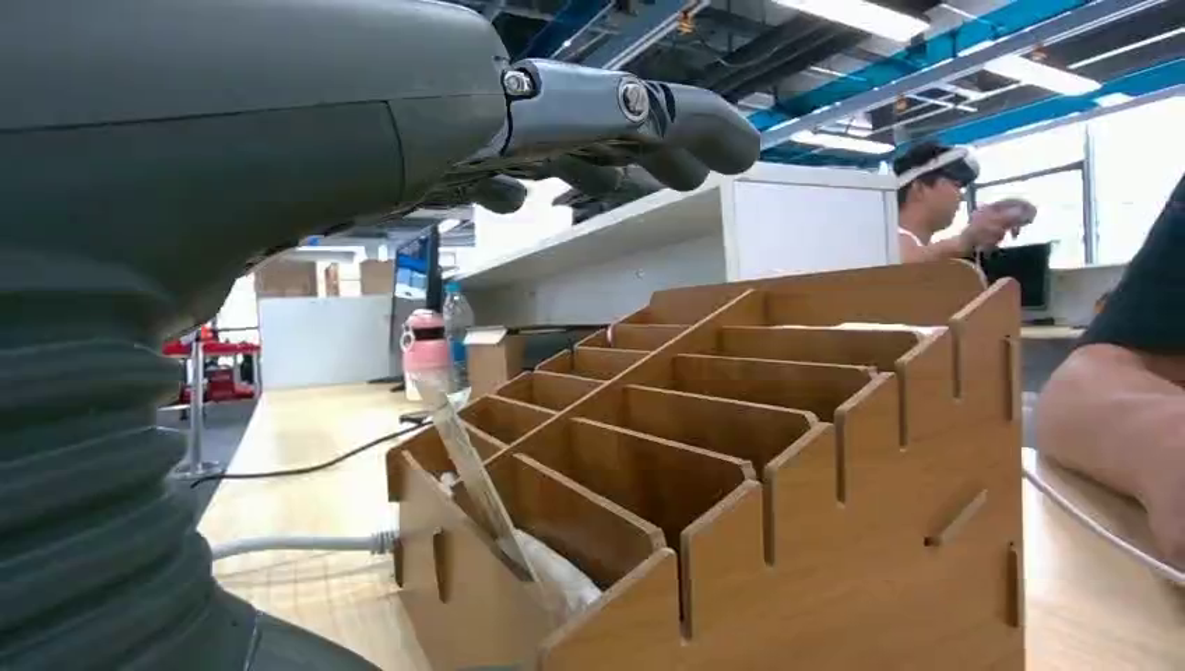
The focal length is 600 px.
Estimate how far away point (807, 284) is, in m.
0.222
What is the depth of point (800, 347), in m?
0.192
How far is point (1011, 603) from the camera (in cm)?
16.9
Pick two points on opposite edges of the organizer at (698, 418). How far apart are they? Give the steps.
Actual size ≈ 23.1 cm
Edges: (387, 472), (1019, 465)
Size in the image = √((1019 − 387)² + (472 − 465)²) = 632 px
